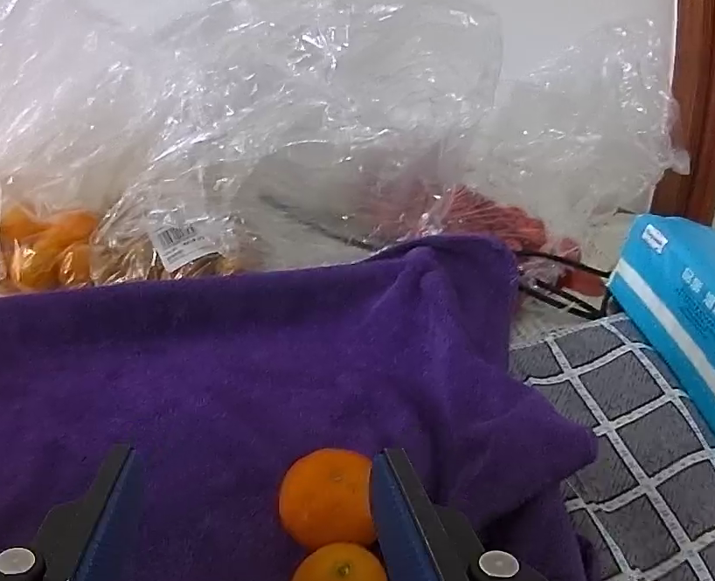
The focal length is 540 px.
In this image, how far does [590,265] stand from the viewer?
0.362 metres

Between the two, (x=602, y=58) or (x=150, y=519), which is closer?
(x=150, y=519)

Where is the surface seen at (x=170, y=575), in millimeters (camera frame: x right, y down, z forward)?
(-64, 103, 166)

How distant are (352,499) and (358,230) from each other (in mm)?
193

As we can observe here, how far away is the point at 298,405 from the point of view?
24.4cm

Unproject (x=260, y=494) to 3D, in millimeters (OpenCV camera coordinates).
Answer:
(-37, 81, 200)

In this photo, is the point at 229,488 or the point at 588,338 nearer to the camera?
the point at 229,488

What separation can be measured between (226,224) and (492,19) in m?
0.189

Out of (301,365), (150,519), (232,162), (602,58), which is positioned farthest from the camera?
(602,58)

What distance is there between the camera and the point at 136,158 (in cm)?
33.5

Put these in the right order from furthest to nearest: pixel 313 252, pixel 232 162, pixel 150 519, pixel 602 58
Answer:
pixel 602 58 > pixel 313 252 > pixel 232 162 > pixel 150 519

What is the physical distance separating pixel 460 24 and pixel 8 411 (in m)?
0.293

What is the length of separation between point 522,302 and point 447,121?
11.8cm

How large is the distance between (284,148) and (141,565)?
0.734ft

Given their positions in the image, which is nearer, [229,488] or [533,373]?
[229,488]

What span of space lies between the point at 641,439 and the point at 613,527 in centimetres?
5.3

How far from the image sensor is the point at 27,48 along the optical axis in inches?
11.01

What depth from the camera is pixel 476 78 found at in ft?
0.843

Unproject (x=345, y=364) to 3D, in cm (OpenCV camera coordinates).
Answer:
(-0.6, 3.7, 26.9)

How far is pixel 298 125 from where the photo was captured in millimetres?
289

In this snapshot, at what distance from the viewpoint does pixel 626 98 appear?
357 mm

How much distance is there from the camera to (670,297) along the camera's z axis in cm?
26.5

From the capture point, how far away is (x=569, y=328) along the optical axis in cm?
29.9
